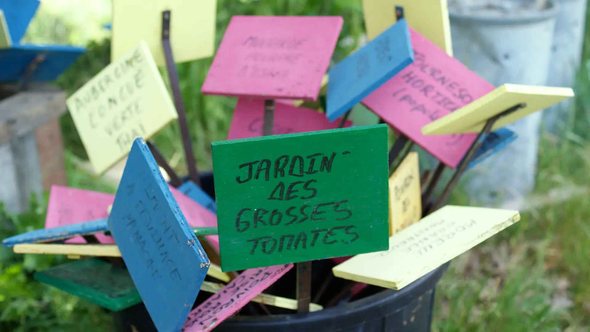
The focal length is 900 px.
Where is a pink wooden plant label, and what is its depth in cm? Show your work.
Position in the image: (99, 204)
Opposite edges: (47, 207), (216, 217)
Size in pixels = sqrt((216 - 47)^2 + (217 - 207)^2) = 169 px
Real size: about 18.7 cm
Depth = focal length * real size / size in pixels = 900 * 18.7 / 169 = 99.6 cm
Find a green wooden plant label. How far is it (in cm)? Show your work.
Position in the image: (301, 195)
Opposite edges: (218, 213), (386, 178)
Size in pixels = sqrt((386 - 218)^2 + (213 - 178)^2) = 172 px
Real size: about 14.9 cm
Depth = focal length * real size / size in pixels = 900 * 14.9 / 172 = 78.0 cm
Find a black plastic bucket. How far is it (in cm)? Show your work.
Position in the image: (330, 319)
Opposite edges: (112, 314), (431, 307)
Size in pixels = sqrt((431 - 112)^2 + (314 - 307)^2) = 319 px
Real size: about 31.6 cm
Depth = focal length * real size / size in pixels = 900 * 31.6 / 319 = 89.2 cm
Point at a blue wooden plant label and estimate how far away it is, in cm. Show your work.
Position in the image: (368, 68)
Opposite edges: (325, 112), (408, 32)
Size in pixels = sqrt((408 - 325)^2 + (112 - 32)^2) = 115 px
Real size: about 12.1 cm
Depth = focal length * real size / size in pixels = 900 * 12.1 / 115 = 94.7 cm
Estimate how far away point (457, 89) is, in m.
0.982
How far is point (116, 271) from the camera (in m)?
0.948
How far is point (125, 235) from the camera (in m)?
0.851
